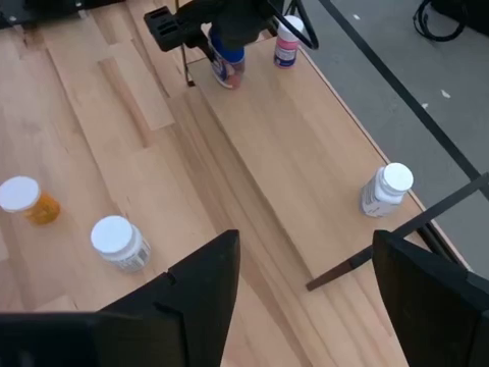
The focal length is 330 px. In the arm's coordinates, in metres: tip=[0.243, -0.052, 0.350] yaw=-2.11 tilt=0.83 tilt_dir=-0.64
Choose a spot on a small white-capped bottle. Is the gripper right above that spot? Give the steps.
Small white-capped bottle: at (119, 243)
Going straight down, the gripper lands at: (255, 325)
Offset right in the image ≈ -0.156 m
Offset up in the image ≈ 0.074 m
Image right, in the arm's axes = (cos(yaw), sin(yaw)) = (cos(-2.11), sin(-2.11)) = (-0.513, -0.858)
Image up, in the arm's axes = (-sin(yaw), cos(yaw)) = (0.858, -0.513)
Move = offset right · image right + offset up · image up = -0.156 · (-0.513, -0.858) + 0.074 · (0.858, -0.513) = (0.144, 0.096) m
Target = tip + move = (0.243, -0.052) + (0.144, 0.096) = (0.387, 0.044) m
Length of the move = √(0.144² + 0.096²) = 0.173 m
Lined up (within 0.02 m)? 0.173 ≥ 0.02, so no
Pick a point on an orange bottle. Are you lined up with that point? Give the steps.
Orange bottle: at (21, 197)
Going straight down, the gripper lands at: (255, 325)
Offset right in the image ≈ -0.291 m
Offset up in the image ≈ 0.134 m
Image right, in the arm's axes = (cos(yaw), sin(yaw)) = (cos(-2.11), sin(-2.11)) = (-0.513, -0.858)
Image up, in the arm's axes = (-sin(yaw), cos(yaw)) = (0.858, -0.513)
Move = offset right · image right + offset up · image up = -0.291 · (-0.513, -0.858) + 0.134 · (0.858, -0.513) = (0.264, 0.181) m
Target = tip + move = (0.243, -0.052) + (0.264, 0.181) = (0.507, 0.129) m
Length of the move = √(0.264² + 0.181²) = 0.320 m
Lined up (within 0.02 m)? 0.320 ≥ 0.02, so no
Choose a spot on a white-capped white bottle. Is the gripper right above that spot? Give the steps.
White-capped white bottle: at (384, 192)
Going straight down, the gripper lands at: (255, 325)
Offset right in the image ≈ 0.152 m
Offset up in the image ≈ 0.148 m
Image right, in the arm's axes = (cos(yaw), sin(yaw)) = (cos(-2.11), sin(-2.11)) = (-0.513, -0.858)
Image up, in the arm's axes = (-sin(yaw), cos(yaw)) = (0.858, -0.513)
Move = offset right · image right + offset up · image up = 0.152 · (-0.513, -0.858) + 0.148 · (0.858, -0.513) = (0.049, -0.206) m
Target = tip + move = (0.243, -0.052) + (0.049, -0.206) = (0.292, -0.258) m
Length of the move = √(0.049² + (-0.206)²) = 0.212 m
Lined up (within 0.02 m)? 0.212 ≥ 0.02, so no
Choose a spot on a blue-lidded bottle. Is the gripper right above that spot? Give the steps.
Blue-lidded bottle: at (227, 65)
Going straight down, the gripper lands at: (255, 325)
Offset right in the image ≈ -0.056 m
Offset up in the image ≈ 0.342 m
Image right, in the arm's axes = (cos(yaw), sin(yaw)) = (cos(-2.11), sin(-2.11)) = (-0.513, -0.858)
Image up, in the arm's axes = (-sin(yaw), cos(yaw)) = (0.858, -0.513)
Move = offset right · image right + offset up · image up = -0.056 · (-0.513, -0.858) + 0.342 · (0.858, -0.513) = (0.322, -0.127) m
Target = tip + move = (0.243, -0.052) + (0.322, -0.127) = (0.565, -0.179) m
Length of the move = √(0.322² + (-0.127)²) = 0.346 m
Lined up (within 0.02 m)? 0.346 ≥ 0.02, so no
